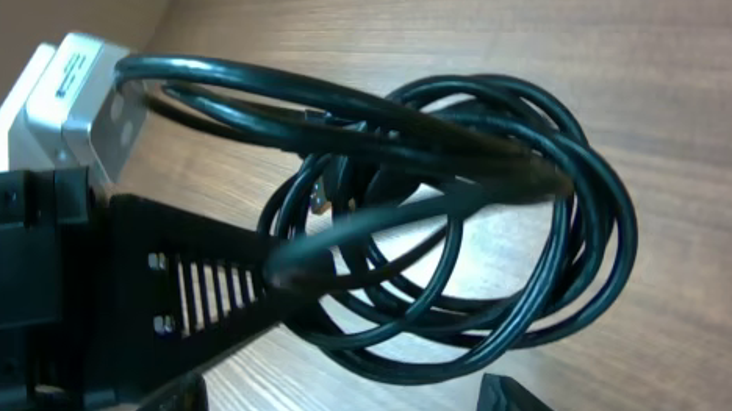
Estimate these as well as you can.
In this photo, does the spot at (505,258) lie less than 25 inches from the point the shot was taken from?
yep
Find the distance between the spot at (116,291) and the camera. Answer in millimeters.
approximately 151 millimeters
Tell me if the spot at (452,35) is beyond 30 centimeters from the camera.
yep
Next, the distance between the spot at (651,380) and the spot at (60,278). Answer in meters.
approximately 0.319 meters
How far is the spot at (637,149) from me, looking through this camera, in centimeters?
approximately 35.6 centimeters
